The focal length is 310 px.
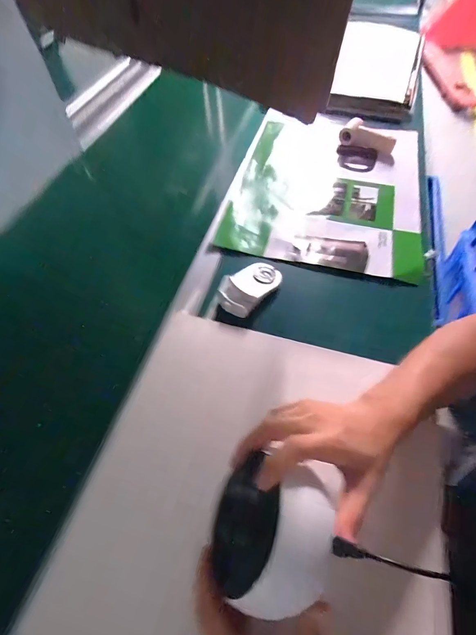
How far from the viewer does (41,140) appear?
2.598ft

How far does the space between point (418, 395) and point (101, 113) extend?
0.82m

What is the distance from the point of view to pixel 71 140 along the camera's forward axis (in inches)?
30.80

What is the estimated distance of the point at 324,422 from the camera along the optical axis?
0.28m

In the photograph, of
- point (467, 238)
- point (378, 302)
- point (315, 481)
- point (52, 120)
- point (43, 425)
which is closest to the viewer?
point (315, 481)

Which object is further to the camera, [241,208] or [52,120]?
[52,120]

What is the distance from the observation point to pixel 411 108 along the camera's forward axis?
33.85 inches

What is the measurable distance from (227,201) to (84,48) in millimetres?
359

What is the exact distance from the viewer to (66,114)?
2.356ft

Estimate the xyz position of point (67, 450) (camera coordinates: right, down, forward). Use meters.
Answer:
(-0.372, 0.291, 0.681)

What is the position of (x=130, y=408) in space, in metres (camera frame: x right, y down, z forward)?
(-0.196, 0.167, 0.570)

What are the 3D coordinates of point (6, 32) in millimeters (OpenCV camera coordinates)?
(-455, -561, 613)

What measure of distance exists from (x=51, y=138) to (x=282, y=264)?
70.2 cm

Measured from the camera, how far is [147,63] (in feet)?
1.70

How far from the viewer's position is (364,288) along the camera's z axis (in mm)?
524

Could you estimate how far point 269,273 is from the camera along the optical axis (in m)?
0.52

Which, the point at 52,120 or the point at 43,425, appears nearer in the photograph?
the point at 43,425

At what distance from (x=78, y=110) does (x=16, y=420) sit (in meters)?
0.68

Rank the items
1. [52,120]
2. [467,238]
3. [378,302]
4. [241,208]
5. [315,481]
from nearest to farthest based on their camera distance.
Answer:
[315,481]
[378,302]
[241,208]
[52,120]
[467,238]

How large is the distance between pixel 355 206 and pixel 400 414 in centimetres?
45.2

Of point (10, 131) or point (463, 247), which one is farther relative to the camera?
point (463, 247)

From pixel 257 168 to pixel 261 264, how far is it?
0.29 m

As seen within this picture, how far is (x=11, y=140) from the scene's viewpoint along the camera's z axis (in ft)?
2.58
